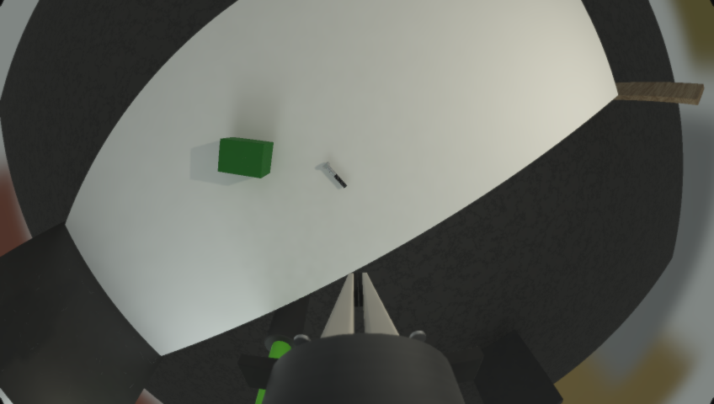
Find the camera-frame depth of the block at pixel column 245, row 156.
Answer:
The range from the camera to the block at pixel column 245, row 156 is 14.5 inches.
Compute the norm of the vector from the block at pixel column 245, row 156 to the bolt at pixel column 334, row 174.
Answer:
In the real scene, the block at pixel column 245, row 156 and the bolt at pixel column 334, row 174 are separated by 5.9 inches, point to point.
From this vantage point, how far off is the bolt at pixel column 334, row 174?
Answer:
The camera is separated from the bolt at pixel column 334, row 174 by 16.7 inches.
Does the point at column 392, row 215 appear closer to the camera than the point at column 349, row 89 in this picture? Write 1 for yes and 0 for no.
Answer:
0
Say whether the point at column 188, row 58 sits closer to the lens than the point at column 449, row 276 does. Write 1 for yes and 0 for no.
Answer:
1
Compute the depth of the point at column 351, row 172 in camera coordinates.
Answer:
The z-distance from the camera to the point at column 351, row 172 is 17.1 inches.
